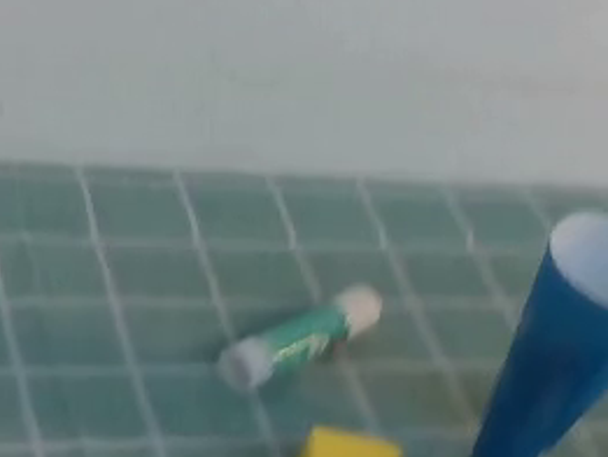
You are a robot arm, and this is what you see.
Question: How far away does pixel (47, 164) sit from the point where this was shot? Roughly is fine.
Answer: around 68 centimeters

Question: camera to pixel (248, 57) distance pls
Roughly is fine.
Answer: around 67 centimeters

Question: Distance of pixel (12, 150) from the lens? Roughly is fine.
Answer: around 67 centimeters

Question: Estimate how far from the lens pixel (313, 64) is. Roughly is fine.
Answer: around 69 centimeters

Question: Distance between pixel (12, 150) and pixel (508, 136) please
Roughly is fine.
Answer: around 26 centimeters

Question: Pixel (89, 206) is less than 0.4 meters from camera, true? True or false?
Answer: false

